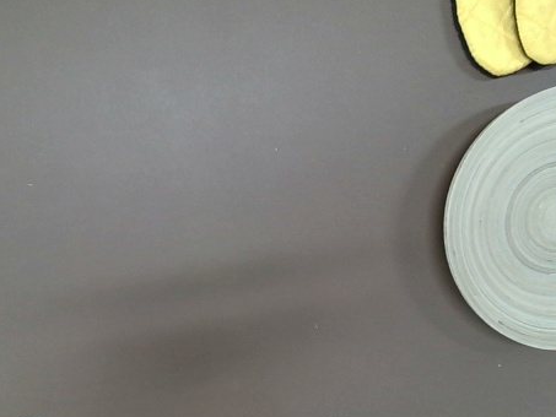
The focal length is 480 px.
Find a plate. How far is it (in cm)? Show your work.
Position in the image: (525, 204)
Opposite edges: (525, 99), (525, 344)
Apparent span = 344 - 99 = 245 px
Actual span ≈ 27.9 cm
Depth = focal length · actual span / apparent span = 480 · 27.9 / 245 = 54.7 cm
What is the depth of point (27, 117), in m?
0.521
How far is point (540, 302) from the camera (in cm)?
55.2
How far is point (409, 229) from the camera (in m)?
0.551
